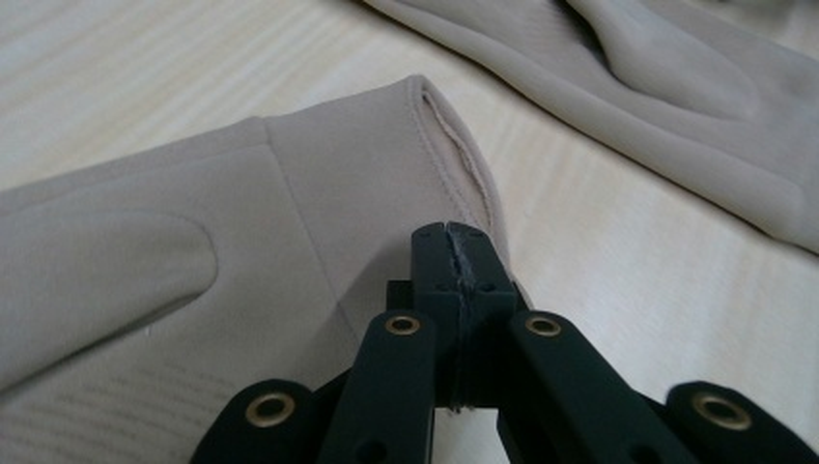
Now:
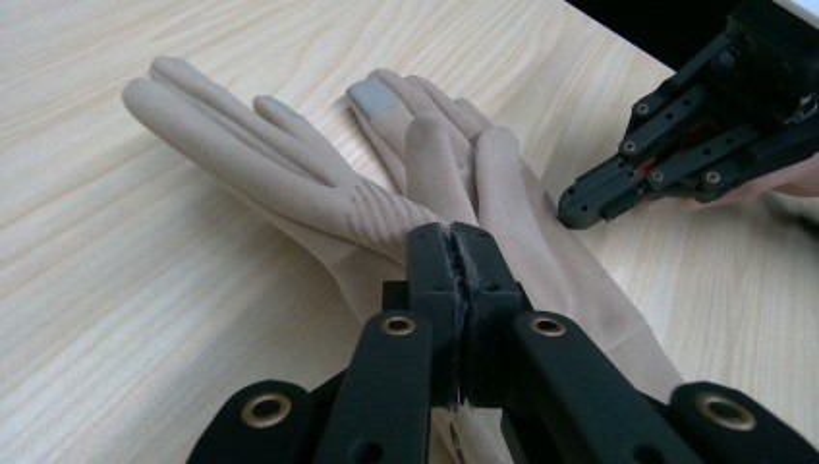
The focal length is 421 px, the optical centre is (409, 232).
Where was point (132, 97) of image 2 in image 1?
out of view
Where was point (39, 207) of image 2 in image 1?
out of view
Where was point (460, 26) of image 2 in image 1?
out of view
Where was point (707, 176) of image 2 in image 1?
out of view
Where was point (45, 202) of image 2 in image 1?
out of view
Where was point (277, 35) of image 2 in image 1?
out of view
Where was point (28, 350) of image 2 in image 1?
out of view
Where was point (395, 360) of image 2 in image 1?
on the gripper
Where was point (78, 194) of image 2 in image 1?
out of view
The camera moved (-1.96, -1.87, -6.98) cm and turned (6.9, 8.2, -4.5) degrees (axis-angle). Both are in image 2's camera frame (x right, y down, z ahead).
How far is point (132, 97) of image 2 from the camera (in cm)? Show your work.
Match in image 1: out of view, so can't triangulate
Depth ≈ 13.0 cm
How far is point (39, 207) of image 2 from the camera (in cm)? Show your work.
Match in image 1: out of view, so can't triangulate
Depth ≈ 16.4 cm
